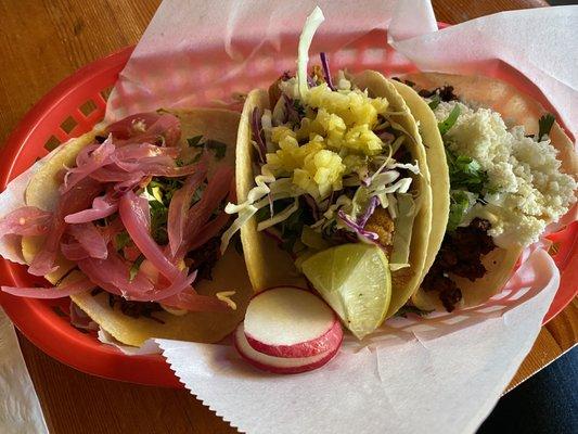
I'm about to grab the lime wedge. How wide is it? A rough figure will do.

3 centimeters

Report the depth value at the radish slice seen at (279, 360). A rough figure will do.

36 centimeters

What's the distance from my viewpoint to the yellow corn tortilla seen at (282, 262)? A rough figure will do.

39 centimeters

Estimate how far the radish slice seen at (279, 360) lies from the yellow corn tortilla seen at (282, 262) in the physical scene. A rough figure will do.

5 centimeters

